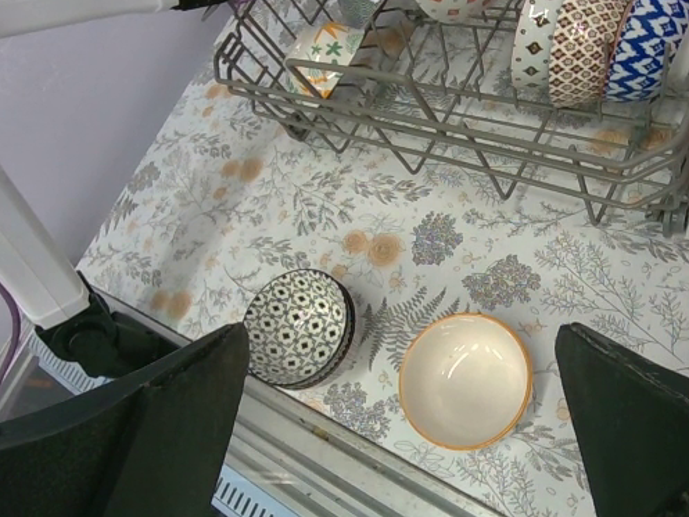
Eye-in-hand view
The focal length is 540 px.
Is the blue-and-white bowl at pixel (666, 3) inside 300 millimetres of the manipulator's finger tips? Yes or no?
No

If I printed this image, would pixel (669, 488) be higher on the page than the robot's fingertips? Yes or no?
No

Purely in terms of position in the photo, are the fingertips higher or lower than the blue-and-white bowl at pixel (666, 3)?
Lower

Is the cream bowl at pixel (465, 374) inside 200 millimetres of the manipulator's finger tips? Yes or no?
No

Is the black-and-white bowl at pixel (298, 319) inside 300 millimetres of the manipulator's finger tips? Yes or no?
No

